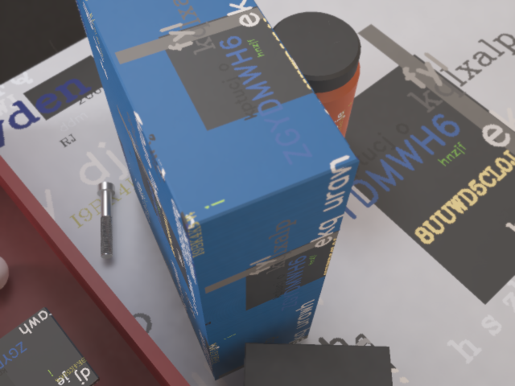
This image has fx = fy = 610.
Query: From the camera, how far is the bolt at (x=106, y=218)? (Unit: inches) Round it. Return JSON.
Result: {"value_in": 16}
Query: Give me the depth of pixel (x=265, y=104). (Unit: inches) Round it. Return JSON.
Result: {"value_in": 9}
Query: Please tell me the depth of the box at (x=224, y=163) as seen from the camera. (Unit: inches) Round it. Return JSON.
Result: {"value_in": 8}
